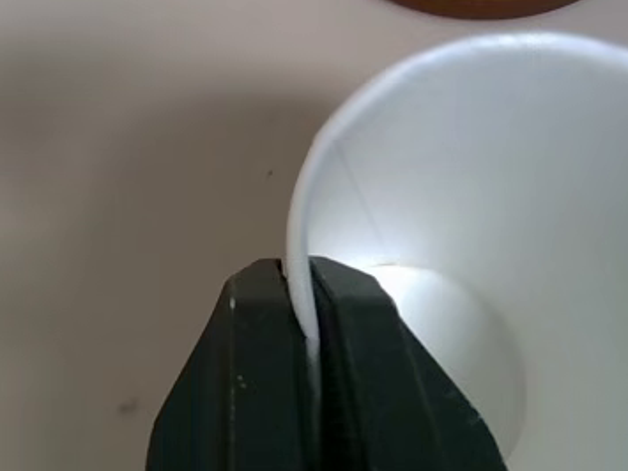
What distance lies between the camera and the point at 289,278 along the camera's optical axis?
0.079 m

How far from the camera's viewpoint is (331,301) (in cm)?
7.6

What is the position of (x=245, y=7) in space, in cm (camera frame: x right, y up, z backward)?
(-1.9, 6.3, -19.2)

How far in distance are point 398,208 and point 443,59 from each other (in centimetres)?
4.7

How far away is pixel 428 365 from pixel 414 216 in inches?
2.59

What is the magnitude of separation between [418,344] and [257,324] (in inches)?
0.64

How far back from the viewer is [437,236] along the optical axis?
142 millimetres

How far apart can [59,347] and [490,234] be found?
0.101 metres

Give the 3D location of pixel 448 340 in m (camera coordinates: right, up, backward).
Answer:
(0.028, -0.022, -0.151)

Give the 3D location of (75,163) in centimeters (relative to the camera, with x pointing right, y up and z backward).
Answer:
(-6.2, 1.9, -17.5)

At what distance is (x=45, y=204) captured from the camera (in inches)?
6.75

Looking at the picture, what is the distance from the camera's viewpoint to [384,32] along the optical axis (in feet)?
0.634

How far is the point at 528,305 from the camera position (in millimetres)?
146

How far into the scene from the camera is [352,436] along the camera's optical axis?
63mm

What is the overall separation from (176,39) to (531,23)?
0.316ft

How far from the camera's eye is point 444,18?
195mm

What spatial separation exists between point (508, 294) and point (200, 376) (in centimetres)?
9.4

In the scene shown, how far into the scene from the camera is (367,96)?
8.5cm
